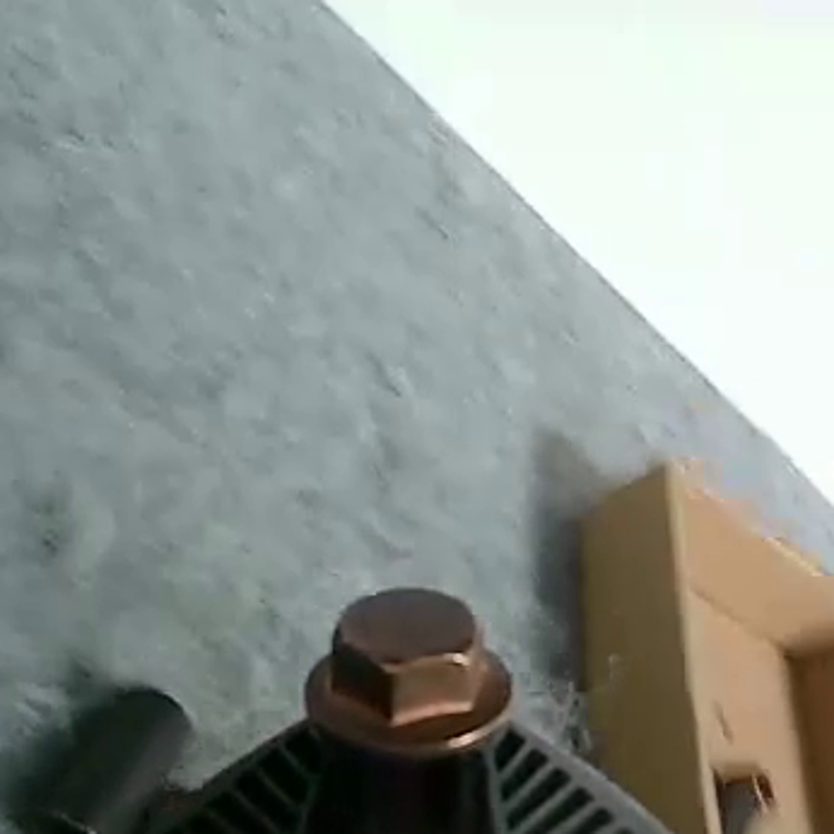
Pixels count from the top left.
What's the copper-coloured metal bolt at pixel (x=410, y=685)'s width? Roughly 1.9 cm
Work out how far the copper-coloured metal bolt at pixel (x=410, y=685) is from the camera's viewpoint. Roughly 10.7 cm
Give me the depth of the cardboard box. Roughly 42.5 cm
